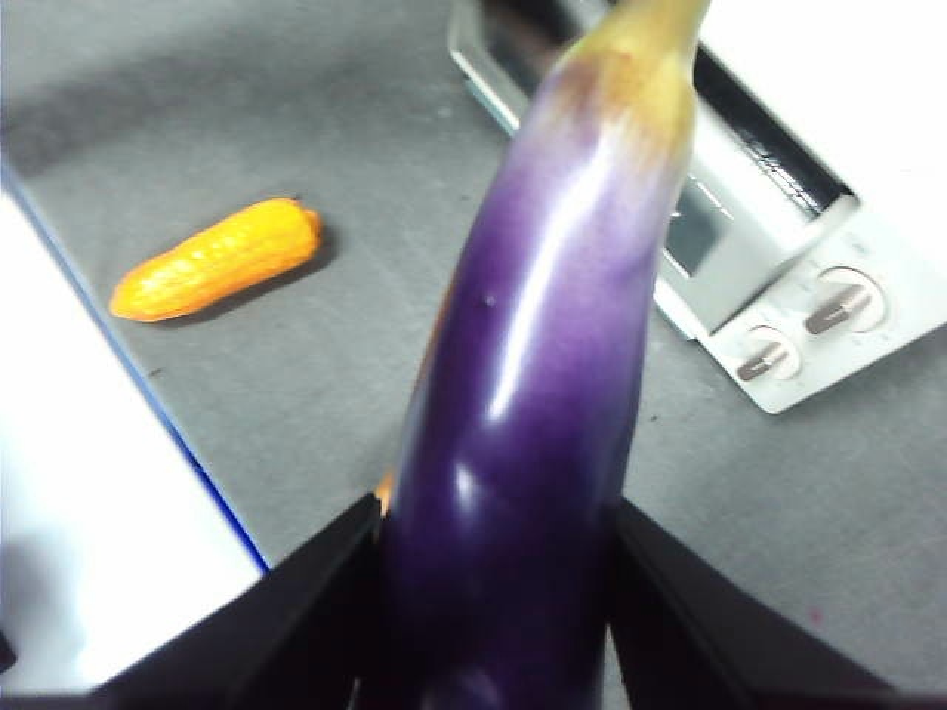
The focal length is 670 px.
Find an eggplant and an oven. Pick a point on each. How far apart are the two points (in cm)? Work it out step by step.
Eggplant: at (540, 385), depth ~ 9.2 cm
Oven: at (770, 222), depth ~ 34.8 cm
Gap across the image ~ 15.8 cm
Depth gap = 34.8 - 9.2 = 25.6 cm
Straight-line distance = sqrt(gap across the image**2 + depth gap**2) = sqrt(15.8**2 + 25.6**2) = 30.1 cm
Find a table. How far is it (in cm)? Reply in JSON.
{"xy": [342, 357], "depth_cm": 45.0}
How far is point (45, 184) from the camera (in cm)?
46.8
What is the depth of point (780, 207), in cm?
33.8
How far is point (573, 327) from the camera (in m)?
0.094
